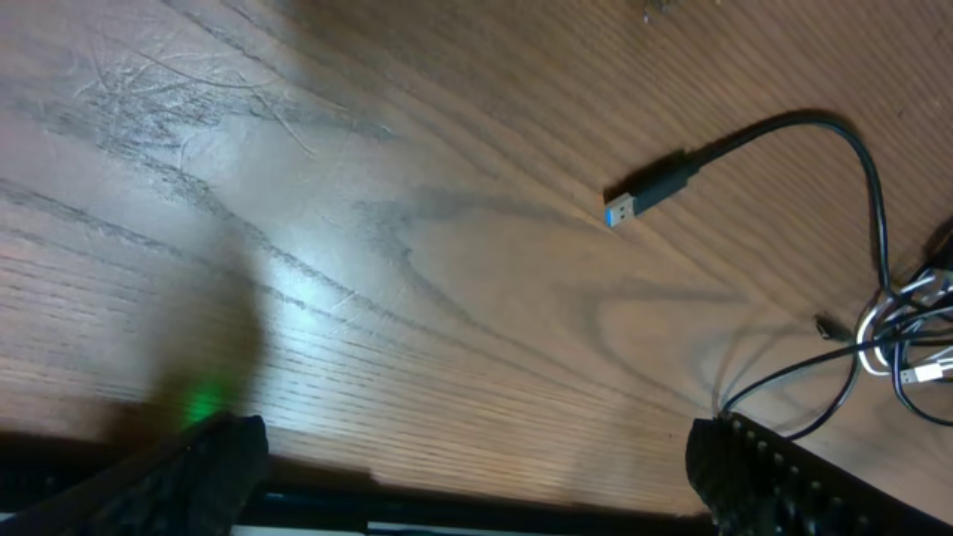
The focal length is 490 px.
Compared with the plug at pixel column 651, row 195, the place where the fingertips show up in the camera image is lower.
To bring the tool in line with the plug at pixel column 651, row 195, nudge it right.
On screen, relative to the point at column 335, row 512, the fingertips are higher.
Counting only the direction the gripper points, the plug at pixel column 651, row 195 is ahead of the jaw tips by 13.8 cm.
